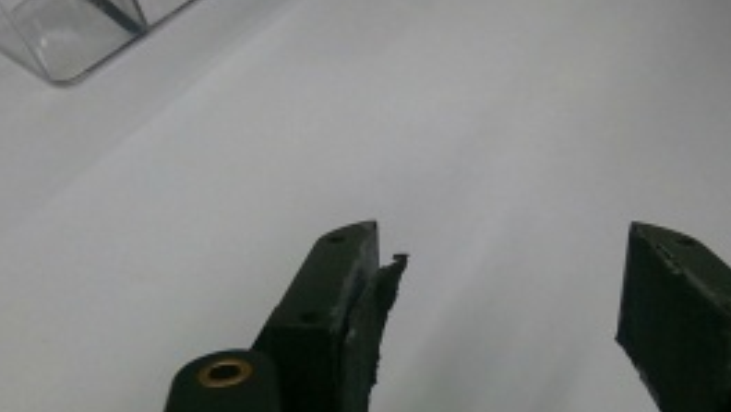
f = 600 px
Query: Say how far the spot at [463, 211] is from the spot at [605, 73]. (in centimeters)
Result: The distance is about 9.7 centimeters.
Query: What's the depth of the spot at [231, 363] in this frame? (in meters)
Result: 0.072 meters from the camera.
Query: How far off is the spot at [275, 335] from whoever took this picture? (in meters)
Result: I'd estimate 0.075 meters.
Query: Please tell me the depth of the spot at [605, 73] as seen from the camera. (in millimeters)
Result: It's 250 millimeters away.
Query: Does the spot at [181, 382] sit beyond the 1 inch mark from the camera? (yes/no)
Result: Yes.
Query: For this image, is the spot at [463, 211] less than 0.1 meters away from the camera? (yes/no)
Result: No.
